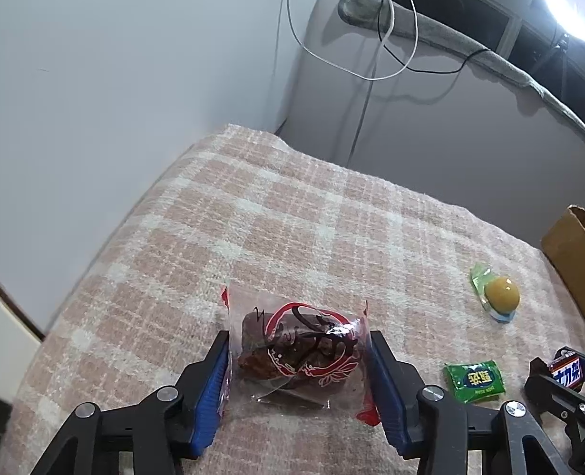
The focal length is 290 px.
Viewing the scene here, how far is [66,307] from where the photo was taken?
0.361 ft

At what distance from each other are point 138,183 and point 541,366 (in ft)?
0.921

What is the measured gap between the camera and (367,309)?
0.146 meters

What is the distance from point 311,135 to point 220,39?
461 millimetres

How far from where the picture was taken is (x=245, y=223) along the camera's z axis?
16.9cm

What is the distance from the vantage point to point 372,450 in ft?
0.305

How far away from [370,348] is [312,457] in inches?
1.96

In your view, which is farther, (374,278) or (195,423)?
(374,278)

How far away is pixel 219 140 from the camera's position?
0.225 metres

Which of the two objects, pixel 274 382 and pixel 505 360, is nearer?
pixel 274 382

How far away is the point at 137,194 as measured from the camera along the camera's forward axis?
0.172 m

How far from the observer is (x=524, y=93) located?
421 mm

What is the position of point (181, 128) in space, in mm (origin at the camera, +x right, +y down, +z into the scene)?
(-84, -84, 200)

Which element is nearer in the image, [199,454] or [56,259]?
[199,454]

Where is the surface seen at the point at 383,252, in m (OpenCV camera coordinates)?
(0.057, 0.009, 0.179)

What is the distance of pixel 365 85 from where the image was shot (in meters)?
0.535

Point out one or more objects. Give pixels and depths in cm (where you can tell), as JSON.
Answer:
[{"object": "clear red-edged snack packet", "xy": [300, 350]}, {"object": "plaid cloth", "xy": [286, 227], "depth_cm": 17.5}]

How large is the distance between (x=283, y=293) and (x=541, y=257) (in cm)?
29.7
